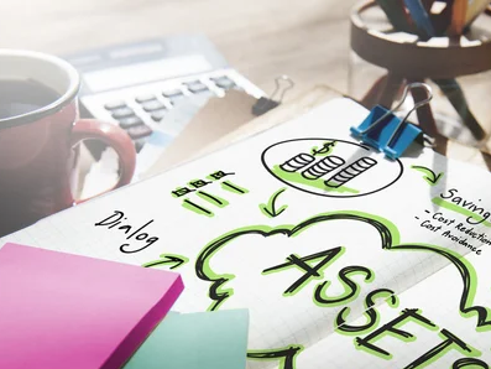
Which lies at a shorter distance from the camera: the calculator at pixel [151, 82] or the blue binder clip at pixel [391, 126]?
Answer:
The nearer one is the blue binder clip.
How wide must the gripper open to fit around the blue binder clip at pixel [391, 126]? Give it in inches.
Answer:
I'd estimate 1.0 in.
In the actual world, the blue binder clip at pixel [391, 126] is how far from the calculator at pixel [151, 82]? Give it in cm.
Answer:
About 16.9 cm apart.
